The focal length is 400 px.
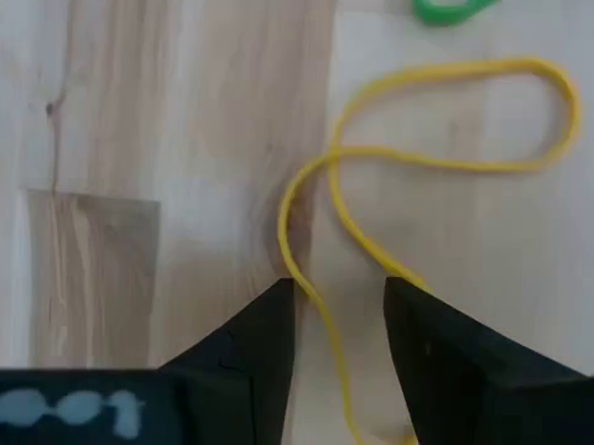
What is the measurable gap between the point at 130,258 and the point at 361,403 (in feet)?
0.255

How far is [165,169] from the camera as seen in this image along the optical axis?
0.379 feet

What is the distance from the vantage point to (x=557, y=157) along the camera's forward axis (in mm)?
109

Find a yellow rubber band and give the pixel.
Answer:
(441, 124)

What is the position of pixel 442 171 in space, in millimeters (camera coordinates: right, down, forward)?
(41, -14, 111)

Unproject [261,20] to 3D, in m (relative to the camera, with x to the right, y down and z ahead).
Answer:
(-0.010, -0.057, 0.114)

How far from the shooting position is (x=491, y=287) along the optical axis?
0.110m

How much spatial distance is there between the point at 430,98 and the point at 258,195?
5.5 cm

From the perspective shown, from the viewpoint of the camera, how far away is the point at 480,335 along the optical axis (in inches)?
2.76

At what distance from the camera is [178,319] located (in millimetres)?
115

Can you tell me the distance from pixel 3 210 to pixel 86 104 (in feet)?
0.130

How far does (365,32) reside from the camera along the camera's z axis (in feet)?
0.369

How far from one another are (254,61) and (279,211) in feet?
0.142

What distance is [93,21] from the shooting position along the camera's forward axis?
0.384ft

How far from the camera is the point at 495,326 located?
11.0 centimetres
